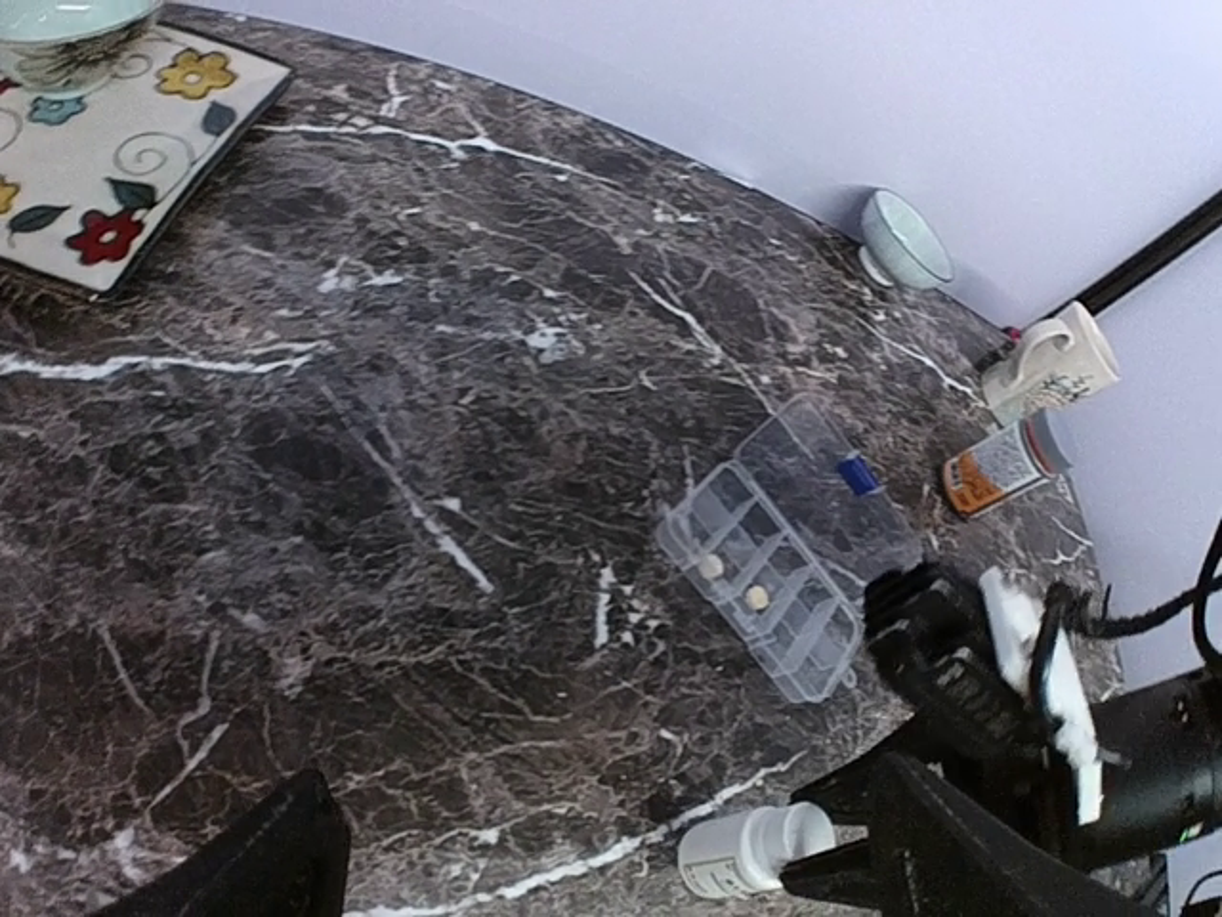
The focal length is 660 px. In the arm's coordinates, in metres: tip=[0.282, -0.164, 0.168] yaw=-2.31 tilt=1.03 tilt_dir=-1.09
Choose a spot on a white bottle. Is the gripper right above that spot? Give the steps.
White bottle: pixel (736, 854)
Where the gripper would land: (395, 798)
Gap right in the image: about 0.111 m
Gap up in the image: about -0.022 m
Image right, in the arm's axes = (cos(yaw), sin(yaw)) = (cos(-2.31), sin(-2.31)) = (-0.674, -0.739)
Image up, in the arm's axes = (-sin(yaw), cos(yaw)) = (0.739, -0.674)
Move = gap right * image right + gap up * image up = 0.111 * (-0.674, -0.739) + (-0.022) * (0.739, -0.674) = (-0.091, -0.067) m
Target = tip + move = (0.282, -0.164) + (-0.091, -0.067) = (0.191, -0.231) m
Length of the move = sqrt((-0.091)^2 + (-0.067)^2) = 0.113 m
Lined up (within 0.02 m)? 0.113 >= 0.02, so no
